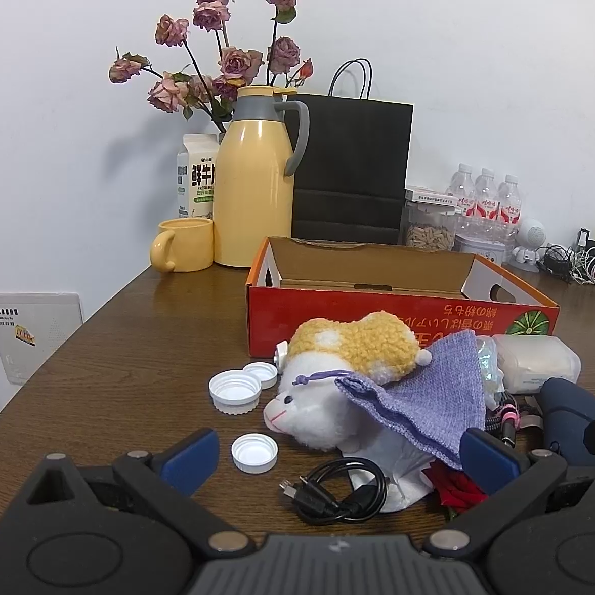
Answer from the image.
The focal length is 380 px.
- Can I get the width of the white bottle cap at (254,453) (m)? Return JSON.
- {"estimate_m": 0.031}
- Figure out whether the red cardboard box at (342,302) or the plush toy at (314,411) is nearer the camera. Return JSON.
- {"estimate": "plush toy"}
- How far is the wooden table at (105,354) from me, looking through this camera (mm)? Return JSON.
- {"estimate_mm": 330}
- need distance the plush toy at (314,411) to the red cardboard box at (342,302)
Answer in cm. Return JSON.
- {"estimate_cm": 12.9}
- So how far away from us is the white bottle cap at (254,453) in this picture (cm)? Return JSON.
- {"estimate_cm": 23.2}
